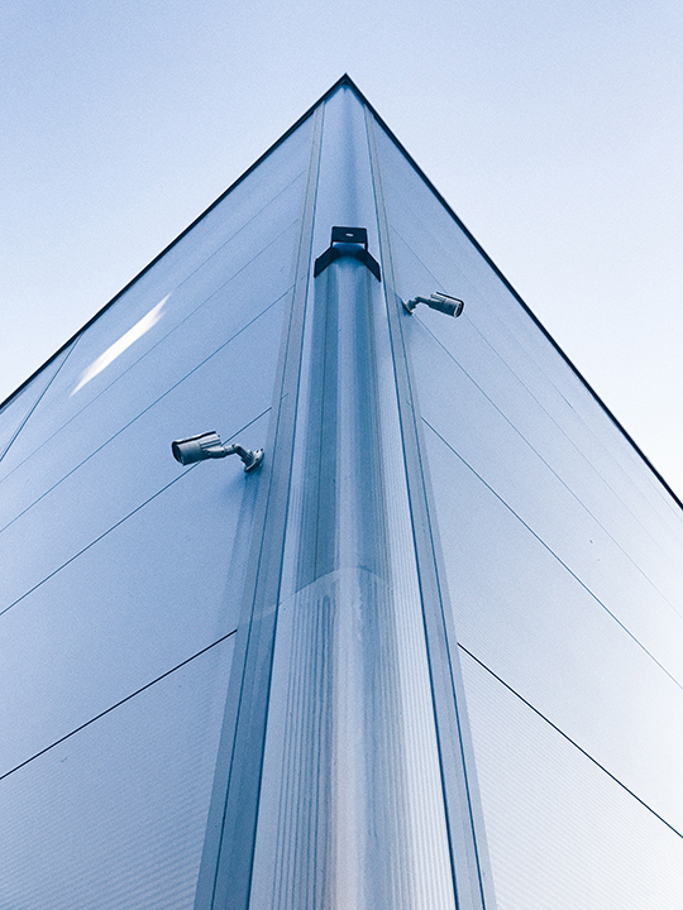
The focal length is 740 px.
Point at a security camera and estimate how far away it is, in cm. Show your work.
Position in the image: (213, 450)
Edge pixels: (171, 445), (262, 456)
Size in the image = sqrt((262 - 171)**2 + (456 - 445)**2) = 92 px
Actual size ~ 27.0 cm
Depth = focal length * actual size / size in the image = 740 * 27.0 / 92 = 217.2 cm
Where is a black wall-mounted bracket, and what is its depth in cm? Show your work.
Position in the image: (348, 249)
Edge pixels: (319, 255), (376, 259)
Size in the image = sqrt((376 - 319)**2 + (259 - 255)**2) = 57 px
Actual size ~ 21.4 cm
Depth = focal length * actual size / size in the image = 740 * 21.4 / 57 = 277.8 cm
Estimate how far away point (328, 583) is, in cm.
174.0
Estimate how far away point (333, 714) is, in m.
1.539
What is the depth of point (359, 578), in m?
1.736
